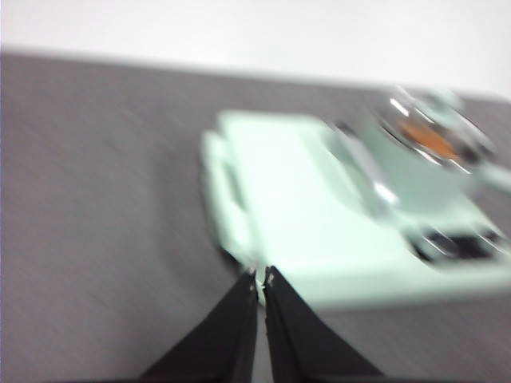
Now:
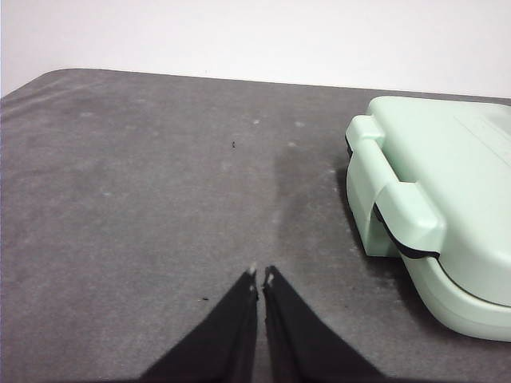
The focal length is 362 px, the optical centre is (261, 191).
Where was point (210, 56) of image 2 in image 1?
[85, 33]
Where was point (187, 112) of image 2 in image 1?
[64, 101]
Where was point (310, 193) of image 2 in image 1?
[176, 190]
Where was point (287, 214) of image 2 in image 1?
[156, 211]
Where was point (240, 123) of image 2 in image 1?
[118, 115]
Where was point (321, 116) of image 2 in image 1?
[194, 105]
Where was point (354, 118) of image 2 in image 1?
[205, 133]
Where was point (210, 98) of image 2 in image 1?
[87, 82]
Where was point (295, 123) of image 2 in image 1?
[170, 114]
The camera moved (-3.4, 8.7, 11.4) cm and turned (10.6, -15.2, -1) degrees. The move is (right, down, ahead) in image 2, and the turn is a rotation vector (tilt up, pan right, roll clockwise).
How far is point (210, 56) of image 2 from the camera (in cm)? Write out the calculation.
In image 1: (85, 33)
Lens distortion: small
Without the rotation = (85, 33) rotated by (-10.6, 15.2, 1) degrees = (201, 115)
Shift in y = 115 - 56 = 59 px
Pixels from centre = 115 - 191 = -76 px
Depth = (focal length * move down - pixels from centre * move ahead) / shift = (362 * 8.7 - (-76) * 11.4) / 59 = (3149.4 - (-866.4)) / 59 = 4015.8 / 59 = 68.1 cm
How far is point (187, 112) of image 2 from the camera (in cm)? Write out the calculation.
In image 1: (64, 101)
Lens distortion: small
Without the rotation = (64, 101) rotated by (-10.6, 15.2, 1) degrees = (179, 173)
Shift in y = 173 - 112 = 61 px
Pixels from centre = 173 - 191 = -18 px
Depth = (focal length * move down - pixels from centre * move ahead) / shift = (362 * 8.7 - (-18) * 11.4) / 61 = (3149.4 - (-205.2)) / 61 = 3354.6 / 61 = 55.0 cm
